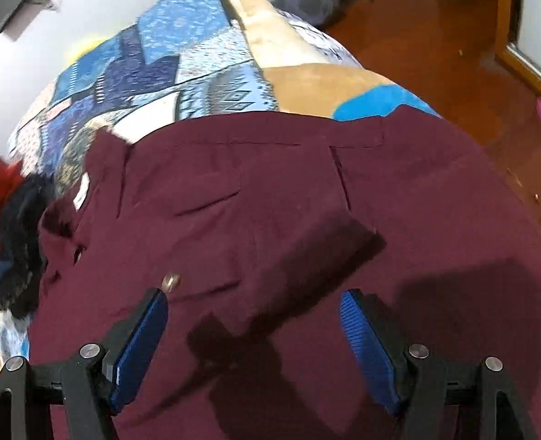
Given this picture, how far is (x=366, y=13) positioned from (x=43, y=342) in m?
1.573

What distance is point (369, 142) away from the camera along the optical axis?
0.170 m

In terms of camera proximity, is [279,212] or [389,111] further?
[389,111]

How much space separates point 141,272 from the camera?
17.4 centimetres

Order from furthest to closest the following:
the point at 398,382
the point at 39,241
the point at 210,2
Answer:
the point at 210,2, the point at 39,241, the point at 398,382

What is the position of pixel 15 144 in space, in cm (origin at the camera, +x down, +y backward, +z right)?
(-20.3, -49.5, -65.9)

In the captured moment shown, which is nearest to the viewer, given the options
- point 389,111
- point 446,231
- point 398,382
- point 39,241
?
point 398,382

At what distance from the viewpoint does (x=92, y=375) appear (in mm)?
57

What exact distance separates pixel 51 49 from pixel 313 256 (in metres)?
1.513

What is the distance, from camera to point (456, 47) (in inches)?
31.06

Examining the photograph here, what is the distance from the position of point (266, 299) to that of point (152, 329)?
0.057 m

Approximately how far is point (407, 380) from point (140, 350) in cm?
8.2

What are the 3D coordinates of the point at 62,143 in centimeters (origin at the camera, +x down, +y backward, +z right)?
(-13.9, -39.4, -36.8)

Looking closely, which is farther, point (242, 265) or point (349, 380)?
point (242, 265)

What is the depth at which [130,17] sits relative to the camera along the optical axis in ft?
3.127

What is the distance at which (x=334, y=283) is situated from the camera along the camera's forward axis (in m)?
0.137

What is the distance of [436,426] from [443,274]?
95 mm

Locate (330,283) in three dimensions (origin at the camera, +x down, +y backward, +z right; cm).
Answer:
(3.1, -13.7, 3.0)

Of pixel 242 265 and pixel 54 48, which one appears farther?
pixel 54 48

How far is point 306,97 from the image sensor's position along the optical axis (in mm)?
214

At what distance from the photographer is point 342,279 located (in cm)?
13.7

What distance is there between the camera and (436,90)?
30.32 inches

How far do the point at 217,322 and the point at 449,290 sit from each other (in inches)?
4.64
